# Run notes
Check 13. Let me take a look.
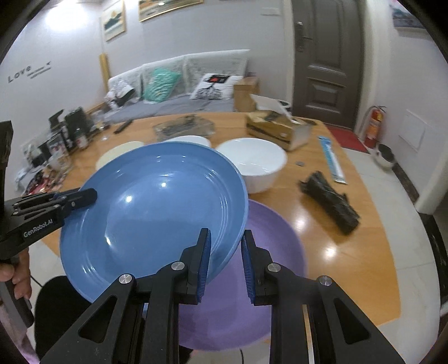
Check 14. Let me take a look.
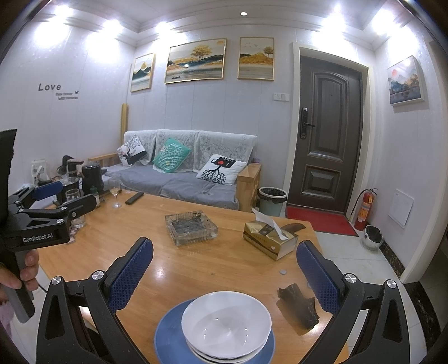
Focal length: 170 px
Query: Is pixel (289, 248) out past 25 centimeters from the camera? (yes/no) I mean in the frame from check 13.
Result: No.
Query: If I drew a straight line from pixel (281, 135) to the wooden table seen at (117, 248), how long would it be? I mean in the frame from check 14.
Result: About 181.2 centimeters.
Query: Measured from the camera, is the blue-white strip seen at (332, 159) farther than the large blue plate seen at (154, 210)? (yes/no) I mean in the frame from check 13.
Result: Yes.
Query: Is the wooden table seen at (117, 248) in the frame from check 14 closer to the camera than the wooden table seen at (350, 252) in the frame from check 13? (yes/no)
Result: No.
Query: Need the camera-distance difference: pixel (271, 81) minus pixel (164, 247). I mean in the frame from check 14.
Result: About 107.6 centimeters.
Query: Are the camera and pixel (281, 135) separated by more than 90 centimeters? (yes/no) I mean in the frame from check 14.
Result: Yes.
